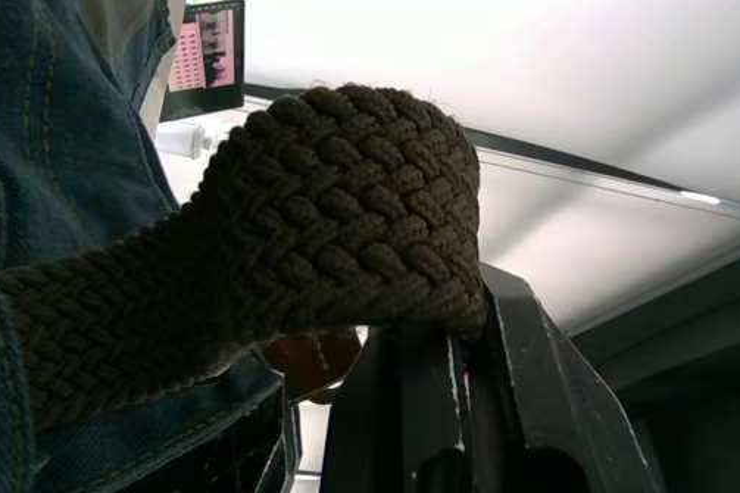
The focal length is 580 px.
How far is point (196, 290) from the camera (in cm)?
8.1
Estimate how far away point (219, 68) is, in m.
0.98
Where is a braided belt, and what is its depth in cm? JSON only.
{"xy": [289, 246], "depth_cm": 7.0}
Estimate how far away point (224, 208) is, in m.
0.07
